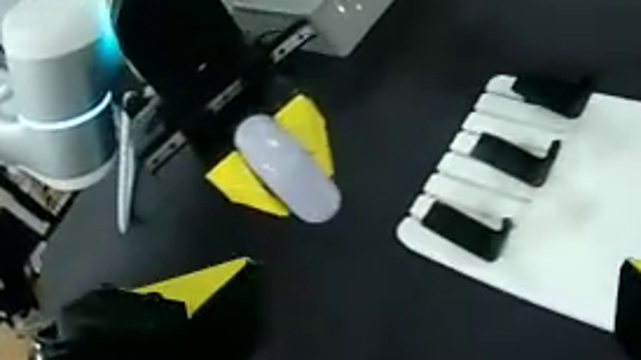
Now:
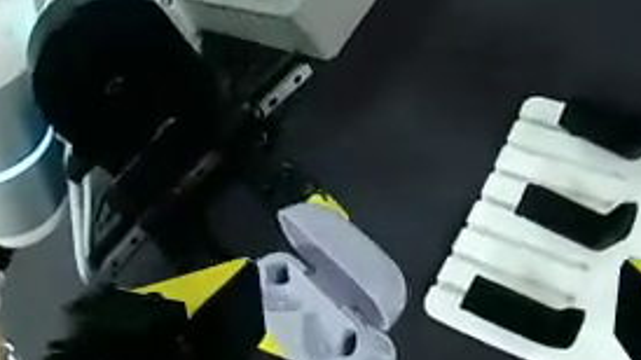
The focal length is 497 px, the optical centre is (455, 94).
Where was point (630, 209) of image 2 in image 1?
[558, 149]
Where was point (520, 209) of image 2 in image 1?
[475, 154]
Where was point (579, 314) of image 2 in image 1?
[509, 226]
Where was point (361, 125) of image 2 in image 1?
[363, 102]
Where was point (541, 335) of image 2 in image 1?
[479, 247]
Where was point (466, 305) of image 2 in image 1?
[422, 222]
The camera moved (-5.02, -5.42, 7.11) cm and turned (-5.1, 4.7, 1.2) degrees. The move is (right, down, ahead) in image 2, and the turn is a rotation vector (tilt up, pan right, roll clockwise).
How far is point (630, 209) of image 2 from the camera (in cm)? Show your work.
Same point in image 1: (558, 149)
Lens distortion: too large to triangulate
Estimated depth ≈ 22.9 cm
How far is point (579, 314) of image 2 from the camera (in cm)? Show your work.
Same point in image 1: (509, 226)
Lens distortion: too large to triangulate
Estimated depth ≈ 20.7 cm
